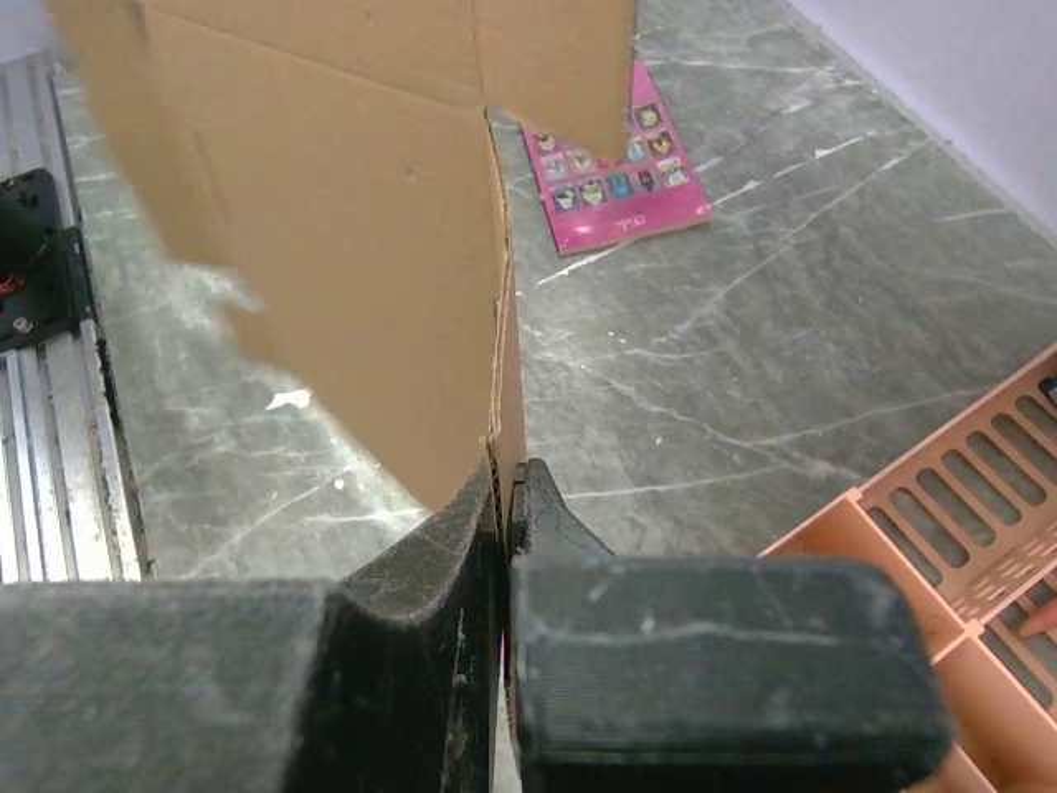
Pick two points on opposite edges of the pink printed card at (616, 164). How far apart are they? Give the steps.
Real span ≈ 13.3 cm
Opposite edges: (543, 197), (677, 137)
Span in the image = sqrt((677 - 543)^2 + (197 - 137)^2) = 147 px
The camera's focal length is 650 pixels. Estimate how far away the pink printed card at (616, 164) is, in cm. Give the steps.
Distance from the camera = focal length * real span / span in the image = 650 * 13.3 / 147 = 58.8 cm
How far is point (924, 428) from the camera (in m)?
0.445
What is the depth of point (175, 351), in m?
0.518
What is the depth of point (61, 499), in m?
0.465
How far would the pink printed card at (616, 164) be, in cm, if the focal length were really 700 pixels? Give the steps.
Distance from the camera = focal length * real span / span in the image = 700 * 13.3 / 147 = 63.3 cm
